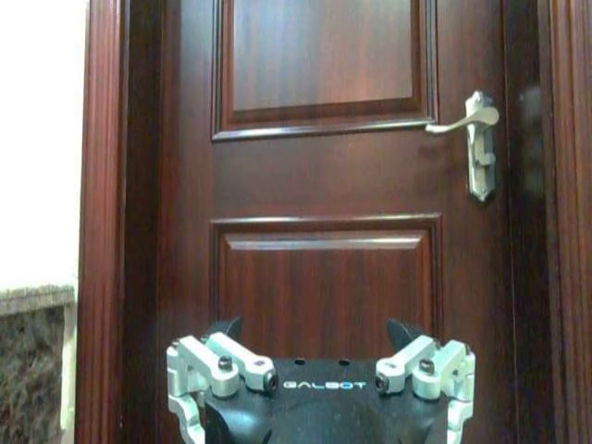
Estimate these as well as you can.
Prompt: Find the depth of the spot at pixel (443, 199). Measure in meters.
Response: 0.543 metres.

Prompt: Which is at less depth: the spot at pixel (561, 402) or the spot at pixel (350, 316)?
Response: The spot at pixel (561, 402).

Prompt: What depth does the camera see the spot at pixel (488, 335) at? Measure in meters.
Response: 0.518 metres.

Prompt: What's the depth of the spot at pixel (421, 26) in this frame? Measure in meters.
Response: 0.566 metres.

